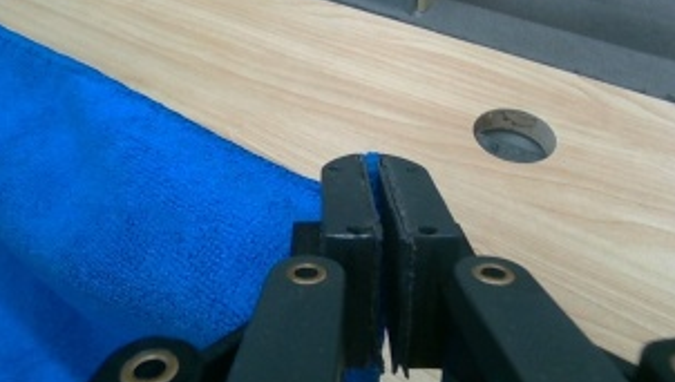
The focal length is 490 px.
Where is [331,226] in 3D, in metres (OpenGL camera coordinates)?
(-0.001, -0.006, -0.082)

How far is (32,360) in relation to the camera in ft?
0.690

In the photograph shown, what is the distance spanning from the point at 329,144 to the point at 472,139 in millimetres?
88

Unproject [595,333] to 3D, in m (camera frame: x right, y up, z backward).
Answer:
(0.114, -0.063, -0.219)

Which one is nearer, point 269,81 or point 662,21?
point 269,81

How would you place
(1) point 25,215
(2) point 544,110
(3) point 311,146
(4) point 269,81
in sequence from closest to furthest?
(1) point 25,215 < (3) point 311,146 < (2) point 544,110 < (4) point 269,81

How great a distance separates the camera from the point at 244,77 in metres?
0.345

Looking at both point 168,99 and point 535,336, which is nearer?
point 535,336

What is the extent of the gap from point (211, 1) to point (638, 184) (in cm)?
35.6

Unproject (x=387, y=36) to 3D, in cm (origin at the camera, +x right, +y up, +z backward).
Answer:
(4.0, 12.2, -37.8)

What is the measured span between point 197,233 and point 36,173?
8.8 centimetres

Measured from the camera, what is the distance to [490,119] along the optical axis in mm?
314

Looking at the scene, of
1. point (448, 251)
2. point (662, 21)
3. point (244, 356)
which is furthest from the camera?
point (662, 21)

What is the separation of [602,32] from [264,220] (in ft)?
5.321

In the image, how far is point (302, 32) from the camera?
1.255 feet

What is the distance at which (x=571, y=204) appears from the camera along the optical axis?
0.874ft

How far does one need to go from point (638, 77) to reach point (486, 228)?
1312mm

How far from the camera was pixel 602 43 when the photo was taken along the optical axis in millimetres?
1401

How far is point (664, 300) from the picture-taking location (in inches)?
9.02

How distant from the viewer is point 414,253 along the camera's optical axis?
7.7cm

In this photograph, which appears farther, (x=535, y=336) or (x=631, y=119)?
(x=631, y=119)

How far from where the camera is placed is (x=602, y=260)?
24.3 cm

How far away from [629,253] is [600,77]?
4.061ft
